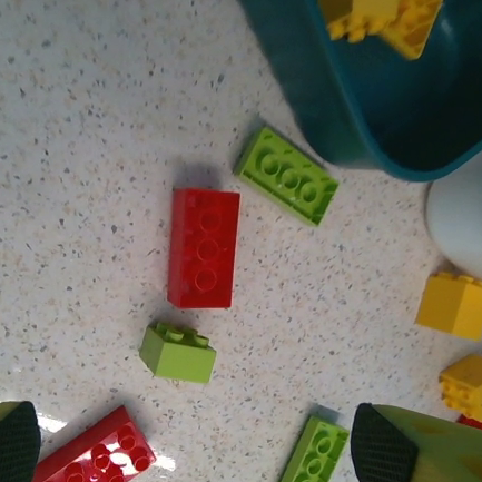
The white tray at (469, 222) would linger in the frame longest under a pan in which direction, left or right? Right
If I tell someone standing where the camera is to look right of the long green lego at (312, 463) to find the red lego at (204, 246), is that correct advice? No
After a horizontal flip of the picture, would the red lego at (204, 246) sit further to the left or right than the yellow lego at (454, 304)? Right
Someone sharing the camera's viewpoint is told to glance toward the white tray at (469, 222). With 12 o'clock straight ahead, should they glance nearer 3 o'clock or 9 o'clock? 3 o'clock
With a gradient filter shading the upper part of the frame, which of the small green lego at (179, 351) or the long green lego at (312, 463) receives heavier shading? The small green lego
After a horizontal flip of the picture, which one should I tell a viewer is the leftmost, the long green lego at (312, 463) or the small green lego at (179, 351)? The long green lego
